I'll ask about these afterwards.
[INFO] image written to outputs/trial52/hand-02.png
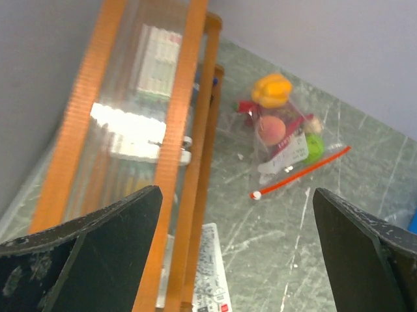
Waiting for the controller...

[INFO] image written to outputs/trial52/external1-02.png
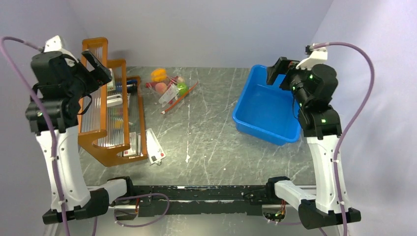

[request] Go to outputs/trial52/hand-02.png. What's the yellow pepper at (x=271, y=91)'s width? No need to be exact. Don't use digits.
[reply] Nine centimetres
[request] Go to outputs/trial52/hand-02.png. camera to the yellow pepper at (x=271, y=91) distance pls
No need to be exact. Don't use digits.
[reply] Sixty centimetres
